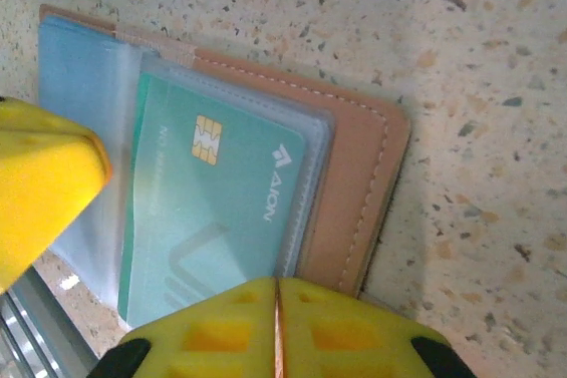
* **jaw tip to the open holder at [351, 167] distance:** 1.4 inches
